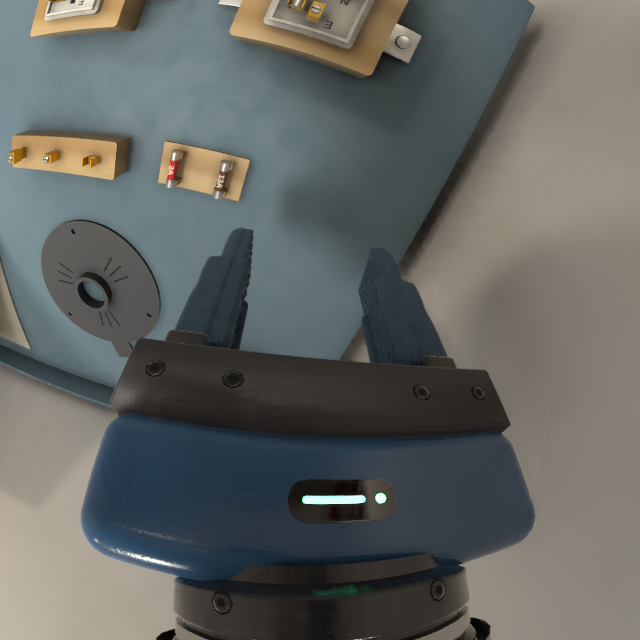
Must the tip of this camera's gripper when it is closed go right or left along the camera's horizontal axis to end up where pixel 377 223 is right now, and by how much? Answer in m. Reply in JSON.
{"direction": "right", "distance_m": 0.049}

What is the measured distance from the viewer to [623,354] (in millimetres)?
73

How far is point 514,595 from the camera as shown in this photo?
7.4cm

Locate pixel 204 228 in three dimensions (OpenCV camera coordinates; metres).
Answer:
(-0.090, -0.071, 0.215)

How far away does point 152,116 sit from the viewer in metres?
0.15

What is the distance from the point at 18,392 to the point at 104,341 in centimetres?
20.9

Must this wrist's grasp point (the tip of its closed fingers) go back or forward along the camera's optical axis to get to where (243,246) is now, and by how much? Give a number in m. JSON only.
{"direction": "back", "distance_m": 0.028}

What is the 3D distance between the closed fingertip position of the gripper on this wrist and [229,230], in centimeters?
10.1

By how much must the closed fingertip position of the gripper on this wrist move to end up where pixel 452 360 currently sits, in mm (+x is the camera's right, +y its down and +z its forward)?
(48, 43, -60)

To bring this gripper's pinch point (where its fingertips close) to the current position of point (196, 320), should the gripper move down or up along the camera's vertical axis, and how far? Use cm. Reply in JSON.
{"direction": "down", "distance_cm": 3.0}

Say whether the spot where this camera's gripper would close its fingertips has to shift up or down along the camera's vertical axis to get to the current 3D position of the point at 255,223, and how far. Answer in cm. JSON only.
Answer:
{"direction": "up", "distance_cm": 4.3}

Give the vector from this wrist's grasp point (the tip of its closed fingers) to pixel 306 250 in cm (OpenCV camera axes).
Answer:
(-0.5, -2.5, 8.3)

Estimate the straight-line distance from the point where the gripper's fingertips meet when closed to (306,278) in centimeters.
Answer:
10.1

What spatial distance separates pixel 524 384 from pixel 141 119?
283 mm

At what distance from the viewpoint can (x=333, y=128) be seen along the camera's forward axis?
6.74 inches

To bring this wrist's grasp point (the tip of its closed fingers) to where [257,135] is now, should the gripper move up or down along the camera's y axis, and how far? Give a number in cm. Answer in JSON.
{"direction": "up", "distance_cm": 9.3}

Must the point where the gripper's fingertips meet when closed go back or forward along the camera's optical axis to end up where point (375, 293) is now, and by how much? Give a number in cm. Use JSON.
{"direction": "back", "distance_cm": 1.8}

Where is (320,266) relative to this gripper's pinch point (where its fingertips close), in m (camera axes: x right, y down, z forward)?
(0.006, -0.014, 0.094)

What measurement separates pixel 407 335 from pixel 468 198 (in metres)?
0.15

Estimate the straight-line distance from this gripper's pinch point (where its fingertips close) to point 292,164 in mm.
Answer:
86
